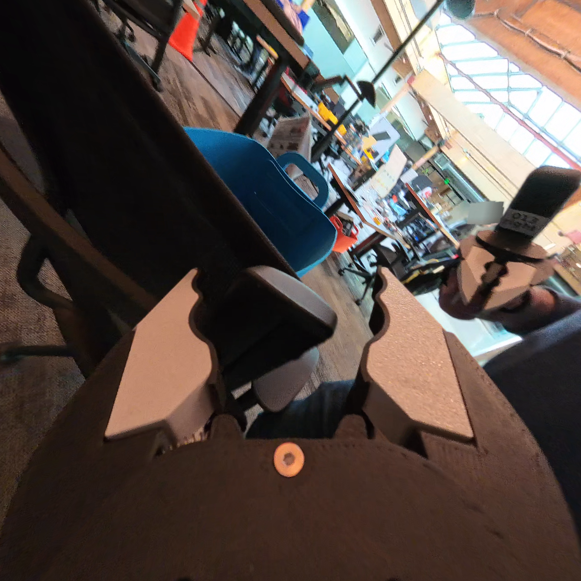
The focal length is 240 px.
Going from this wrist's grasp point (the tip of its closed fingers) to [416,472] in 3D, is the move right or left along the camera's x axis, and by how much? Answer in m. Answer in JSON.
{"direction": "right", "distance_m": 0.024}

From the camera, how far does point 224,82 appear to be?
12.735 ft

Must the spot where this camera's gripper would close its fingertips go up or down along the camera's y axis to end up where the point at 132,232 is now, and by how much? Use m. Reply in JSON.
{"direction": "up", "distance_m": 0.033}

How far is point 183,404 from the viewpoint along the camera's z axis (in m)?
0.063

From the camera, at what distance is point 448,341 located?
8.2 centimetres

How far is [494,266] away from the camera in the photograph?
0.996 ft

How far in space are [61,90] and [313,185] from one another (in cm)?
416.7

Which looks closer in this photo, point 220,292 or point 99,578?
point 99,578

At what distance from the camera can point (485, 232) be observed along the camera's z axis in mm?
317

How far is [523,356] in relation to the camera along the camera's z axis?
0.881 feet

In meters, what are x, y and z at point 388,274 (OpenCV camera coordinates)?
(0.048, -0.008, 0.119)

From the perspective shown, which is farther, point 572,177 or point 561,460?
point 572,177

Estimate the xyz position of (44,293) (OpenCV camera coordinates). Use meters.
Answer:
(-0.426, 0.006, 0.422)

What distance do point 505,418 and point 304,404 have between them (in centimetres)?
46.0

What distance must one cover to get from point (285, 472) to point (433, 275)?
2.640 m

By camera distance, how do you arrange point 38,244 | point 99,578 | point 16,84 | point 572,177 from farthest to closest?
point 38,244
point 572,177
point 16,84
point 99,578

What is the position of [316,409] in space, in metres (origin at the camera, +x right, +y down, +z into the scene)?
(0.047, 0.217, 0.444)

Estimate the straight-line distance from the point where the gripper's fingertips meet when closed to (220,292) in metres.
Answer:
0.055

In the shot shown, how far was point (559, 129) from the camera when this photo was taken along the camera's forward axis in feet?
14.938

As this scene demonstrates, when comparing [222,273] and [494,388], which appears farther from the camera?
[222,273]

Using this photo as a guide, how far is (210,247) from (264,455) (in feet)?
0.473

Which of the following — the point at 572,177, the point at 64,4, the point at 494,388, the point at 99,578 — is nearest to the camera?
the point at 99,578

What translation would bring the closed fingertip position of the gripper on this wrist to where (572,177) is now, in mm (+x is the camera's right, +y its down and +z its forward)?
(285, -99, 95)

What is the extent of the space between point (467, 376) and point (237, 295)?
0.097 meters

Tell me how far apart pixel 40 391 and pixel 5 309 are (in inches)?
11.92

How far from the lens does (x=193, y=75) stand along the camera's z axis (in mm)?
3110

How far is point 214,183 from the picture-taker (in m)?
0.151
